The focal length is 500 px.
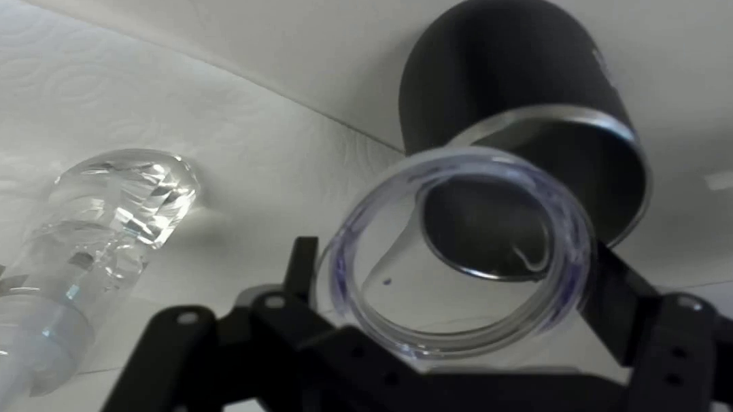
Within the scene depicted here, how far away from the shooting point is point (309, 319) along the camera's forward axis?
0.110 metres

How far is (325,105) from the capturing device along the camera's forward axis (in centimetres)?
27.5

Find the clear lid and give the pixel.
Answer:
[459,253]

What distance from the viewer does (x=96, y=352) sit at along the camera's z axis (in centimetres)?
38.8

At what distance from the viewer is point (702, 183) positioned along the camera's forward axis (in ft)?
1.073

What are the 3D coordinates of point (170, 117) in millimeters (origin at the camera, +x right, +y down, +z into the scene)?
(-107, -48, 269)

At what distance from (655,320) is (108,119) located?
0.264m

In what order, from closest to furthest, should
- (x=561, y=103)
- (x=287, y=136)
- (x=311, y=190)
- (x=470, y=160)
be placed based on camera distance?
1. (x=470, y=160)
2. (x=561, y=103)
3. (x=287, y=136)
4. (x=311, y=190)

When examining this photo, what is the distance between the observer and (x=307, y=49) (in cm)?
25.5

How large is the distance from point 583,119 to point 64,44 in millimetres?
238

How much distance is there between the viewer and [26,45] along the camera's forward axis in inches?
9.34

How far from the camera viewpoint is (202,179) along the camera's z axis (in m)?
0.295

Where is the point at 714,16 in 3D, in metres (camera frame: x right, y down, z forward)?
(0.177, -0.096, 0.260)

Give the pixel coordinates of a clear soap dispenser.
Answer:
[73, 261]

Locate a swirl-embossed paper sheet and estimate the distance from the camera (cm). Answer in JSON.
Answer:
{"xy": [61, 91], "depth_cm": 25.2}

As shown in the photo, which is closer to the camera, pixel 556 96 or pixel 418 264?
pixel 556 96

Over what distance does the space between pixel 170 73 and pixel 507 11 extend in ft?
0.552

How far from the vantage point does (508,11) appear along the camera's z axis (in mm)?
225

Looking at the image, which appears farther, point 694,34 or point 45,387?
point 694,34

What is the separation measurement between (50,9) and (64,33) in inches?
0.46
